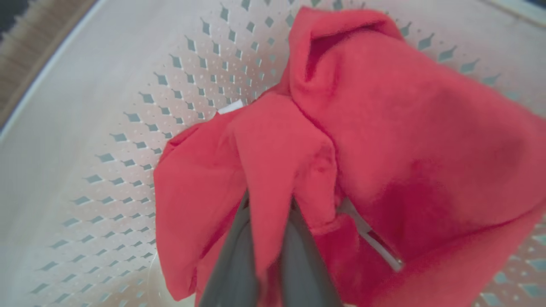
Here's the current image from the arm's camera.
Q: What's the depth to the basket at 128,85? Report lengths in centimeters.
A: 10.0 cm
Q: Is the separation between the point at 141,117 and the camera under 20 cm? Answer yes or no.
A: yes
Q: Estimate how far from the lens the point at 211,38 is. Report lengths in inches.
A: 4.5 in
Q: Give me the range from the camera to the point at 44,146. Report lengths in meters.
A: 0.081 m
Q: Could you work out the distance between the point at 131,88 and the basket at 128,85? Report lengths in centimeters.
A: 0.2 cm
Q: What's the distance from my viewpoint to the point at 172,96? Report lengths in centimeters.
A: 12.6 cm
